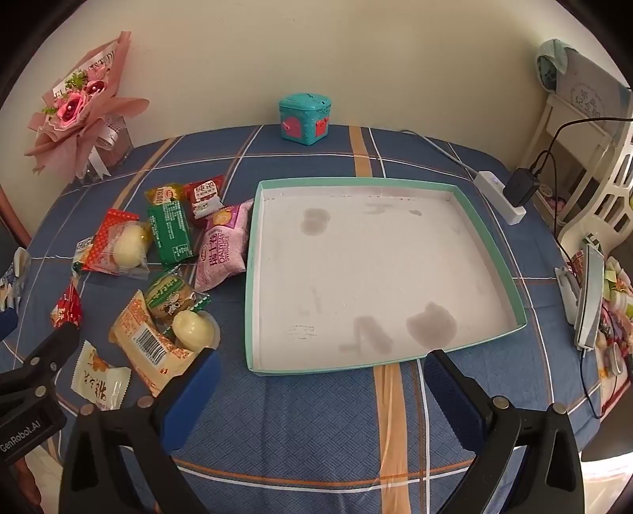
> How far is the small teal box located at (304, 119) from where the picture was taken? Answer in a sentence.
The distance from the camera to the small teal box located at (304, 119) is 35.9 cm.
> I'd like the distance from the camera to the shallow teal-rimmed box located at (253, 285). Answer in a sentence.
The shallow teal-rimmed box located at (253, 285) sits 22.0 cm from the camera.
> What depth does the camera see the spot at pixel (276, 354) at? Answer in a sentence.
The distance from the camera to the spot at pixel (276, 354) comes out to 21.0 cm.
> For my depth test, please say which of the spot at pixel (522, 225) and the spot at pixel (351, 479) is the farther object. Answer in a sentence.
Checking the spot at pixel (522, 225) against the spot at pixel (351, 479), the farther from the camera turns out to be the spot at pixel (522, 225).
